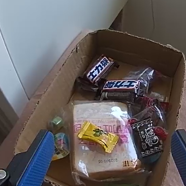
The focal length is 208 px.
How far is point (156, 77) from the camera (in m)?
0.369
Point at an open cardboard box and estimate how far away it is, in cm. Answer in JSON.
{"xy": [179, 86], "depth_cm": 29.8}
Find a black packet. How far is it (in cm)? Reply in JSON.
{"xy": [148, 136], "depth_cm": 25.4}
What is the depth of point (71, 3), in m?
0.382
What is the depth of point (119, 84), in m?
0.311
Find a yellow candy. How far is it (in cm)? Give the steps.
Location: (98, 136)
Edge pixels: (80, 128), (115, 146)
Span in the image = √((115 - 80)² + (146 - 128)²) = 39 px
True span ≈ 4.8 cm
Distance = focal length · true span / span in the image = 208 · 4.8 / 39 = 25.6 cm
